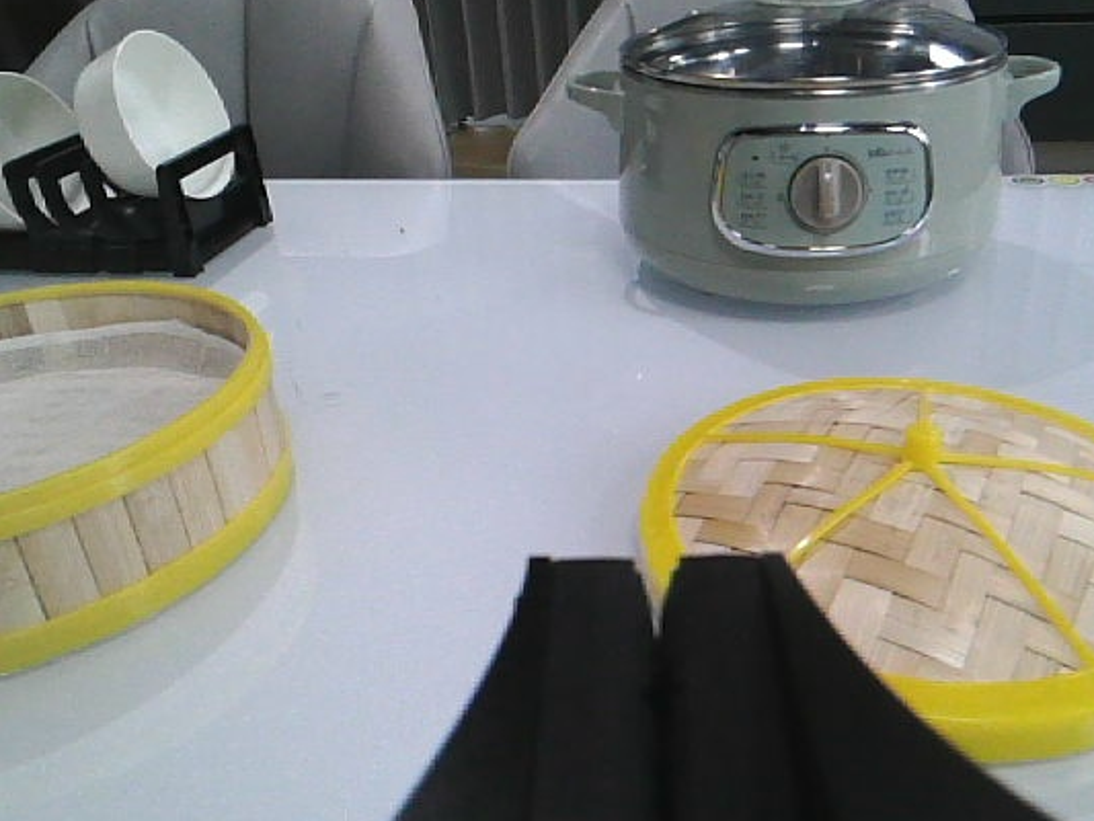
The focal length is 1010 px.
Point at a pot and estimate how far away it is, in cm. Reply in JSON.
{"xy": [809, 126], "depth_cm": 53.9}
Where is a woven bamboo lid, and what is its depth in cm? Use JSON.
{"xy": [1019, 567], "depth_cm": 34.7}
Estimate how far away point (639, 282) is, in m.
0.668
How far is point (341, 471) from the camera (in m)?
0.475
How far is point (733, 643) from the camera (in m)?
0.100
